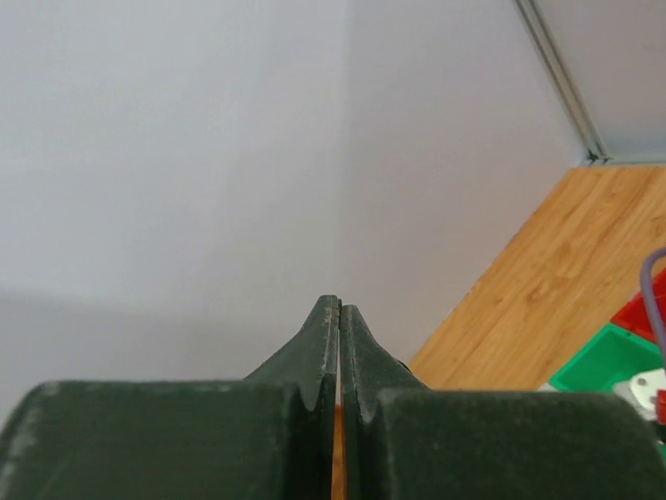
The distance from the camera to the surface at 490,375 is 0.767m.
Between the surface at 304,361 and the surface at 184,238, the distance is 0.655m.
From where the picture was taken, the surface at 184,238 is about 0.706m away.
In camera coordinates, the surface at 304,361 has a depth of 0.092m.
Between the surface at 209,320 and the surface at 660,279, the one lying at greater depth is the surface at 209,320.
